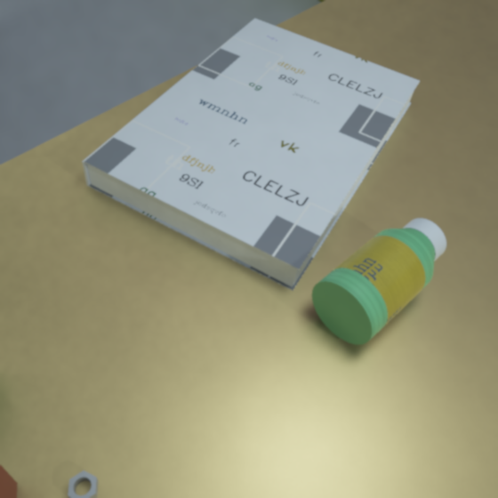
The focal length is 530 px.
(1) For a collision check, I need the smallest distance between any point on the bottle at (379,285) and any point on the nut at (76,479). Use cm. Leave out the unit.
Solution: 15.6
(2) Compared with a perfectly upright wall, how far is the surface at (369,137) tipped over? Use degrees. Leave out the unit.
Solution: 90
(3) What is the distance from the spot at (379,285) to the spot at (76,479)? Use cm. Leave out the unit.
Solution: 18.9
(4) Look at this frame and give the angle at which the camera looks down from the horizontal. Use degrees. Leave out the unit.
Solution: 51
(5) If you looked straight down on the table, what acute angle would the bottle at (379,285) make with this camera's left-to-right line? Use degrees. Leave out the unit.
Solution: 44
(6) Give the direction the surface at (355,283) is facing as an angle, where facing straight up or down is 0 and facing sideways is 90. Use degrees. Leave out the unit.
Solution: 5
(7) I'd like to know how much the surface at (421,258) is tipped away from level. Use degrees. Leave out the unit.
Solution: 34
